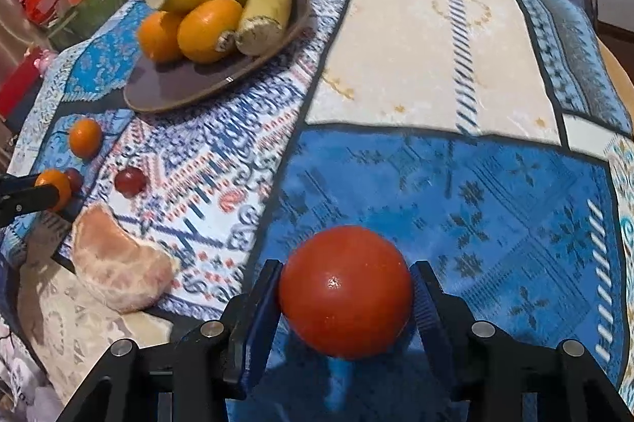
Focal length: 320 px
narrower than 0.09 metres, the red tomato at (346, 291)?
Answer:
yep
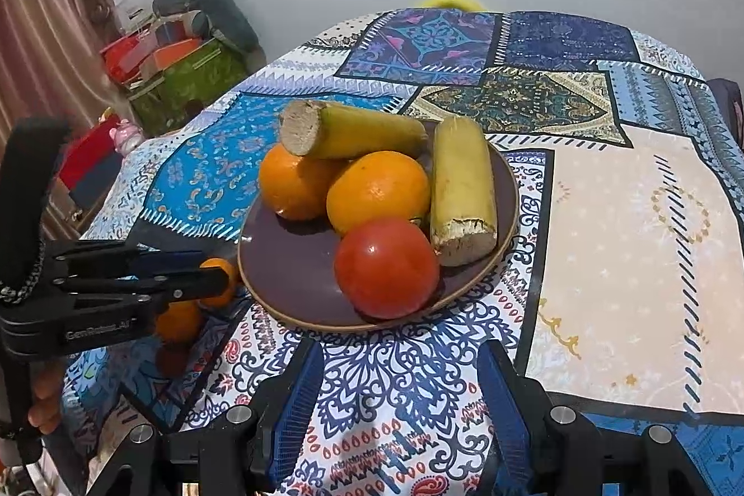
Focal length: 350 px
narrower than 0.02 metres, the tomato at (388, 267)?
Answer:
nope
